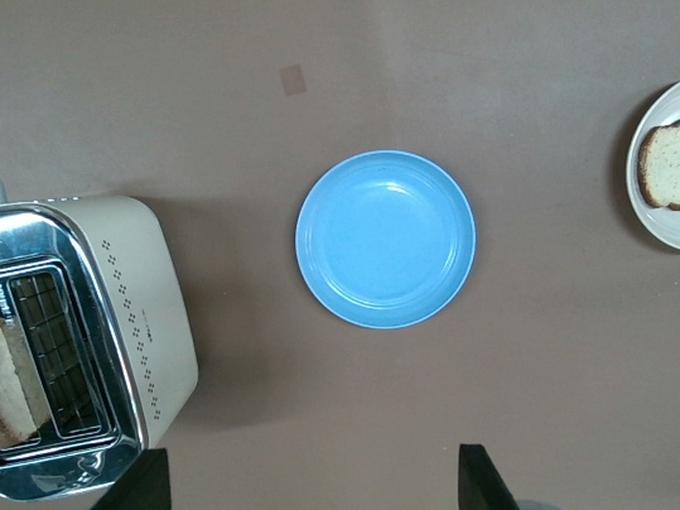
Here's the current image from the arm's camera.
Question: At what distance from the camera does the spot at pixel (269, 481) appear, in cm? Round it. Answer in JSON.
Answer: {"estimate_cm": 61}

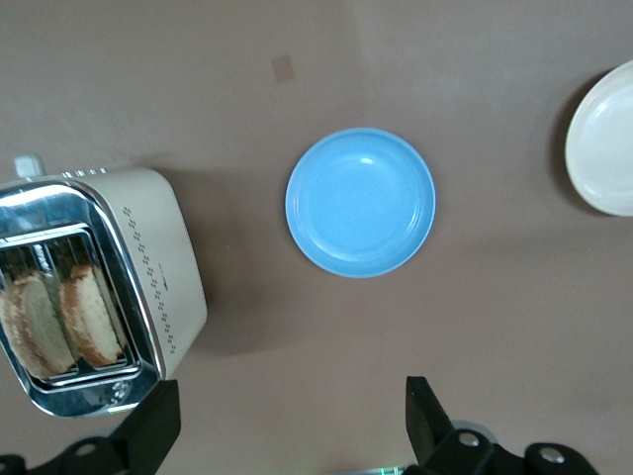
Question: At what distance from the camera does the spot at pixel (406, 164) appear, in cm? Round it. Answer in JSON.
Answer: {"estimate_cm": 51}

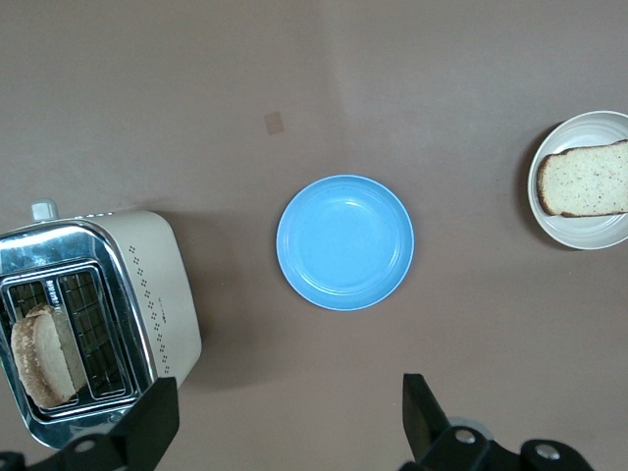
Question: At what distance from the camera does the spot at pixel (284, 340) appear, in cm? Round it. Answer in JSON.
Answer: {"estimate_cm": 59}

